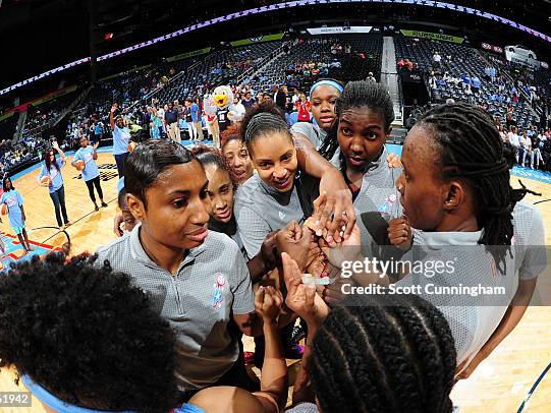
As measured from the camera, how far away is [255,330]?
1735 millimetres

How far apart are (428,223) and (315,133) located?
142 centimetres

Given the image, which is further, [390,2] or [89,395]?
[390,2]

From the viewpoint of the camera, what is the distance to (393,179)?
211 cm

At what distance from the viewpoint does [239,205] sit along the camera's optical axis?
2196 mm

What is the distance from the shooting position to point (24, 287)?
105cm

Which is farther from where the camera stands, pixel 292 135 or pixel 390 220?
pixel 292 135

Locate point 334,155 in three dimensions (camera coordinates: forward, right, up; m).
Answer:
(2.35, 0.31, 0.27)

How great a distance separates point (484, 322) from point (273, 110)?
1528mm

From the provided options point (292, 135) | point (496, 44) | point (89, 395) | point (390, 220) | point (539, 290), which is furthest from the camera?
point (496, 44)

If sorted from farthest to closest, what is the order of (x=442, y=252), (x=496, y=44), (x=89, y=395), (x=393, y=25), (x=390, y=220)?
(x=393, y=25) > (x=496, y=44) > (x=390, y=220) > (x=442, y=252) > (x=89, y=395)

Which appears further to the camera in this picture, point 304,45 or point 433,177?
point 304,45

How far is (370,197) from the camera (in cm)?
207

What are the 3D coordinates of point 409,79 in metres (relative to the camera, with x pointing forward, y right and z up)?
(11.72, 3.53, 3.33)

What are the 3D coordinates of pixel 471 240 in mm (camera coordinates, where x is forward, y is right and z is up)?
(1303, 571, -100)

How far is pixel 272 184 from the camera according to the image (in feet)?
6.72

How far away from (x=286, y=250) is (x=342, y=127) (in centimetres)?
69

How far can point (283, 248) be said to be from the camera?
1.70 meters

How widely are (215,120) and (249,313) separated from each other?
8829 mm

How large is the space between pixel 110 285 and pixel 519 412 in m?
2.89

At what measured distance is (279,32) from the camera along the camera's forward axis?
14.7 meters

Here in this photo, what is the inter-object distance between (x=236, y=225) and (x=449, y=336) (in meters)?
1.49

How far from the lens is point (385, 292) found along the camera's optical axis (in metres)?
1.16
